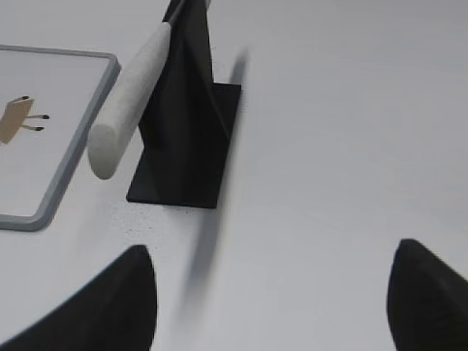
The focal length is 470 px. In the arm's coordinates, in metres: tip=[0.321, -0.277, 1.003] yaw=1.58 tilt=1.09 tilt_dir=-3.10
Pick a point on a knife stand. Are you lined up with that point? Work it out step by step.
Knife stand: at (186, 113)
Going straight down, the gripper lands: below the picture
Offset right in the picture ≈ -0.079 m
Offset up in the picture ≈ 0.239 m
Picture right, in the arm's axes = (cos(yaw), sin(yaw)) = (cos(1.58), sin(1.58)) = (-0.009, 1.000)
Picture up, in the arm's axes = (-sin(yaw), cos(yaw)) = (-1.000, -0.009)
Move = offset right * picture right + offset up * picture up = -0.079 * (-0.009, 1.000) + 0.239 * (-1.000, -0.009) = (-0.238, -0.081) m
Target = tip + move = (0.321, -0.277) + (-0.238, -0.081) = (0.083, -0.358) m
Distance to move = sqrt((-0.238)^2 + (-0.081)^2) = 0.251 m
Lined up (within 0.02 m)? 0.251 >= 0.02, so no
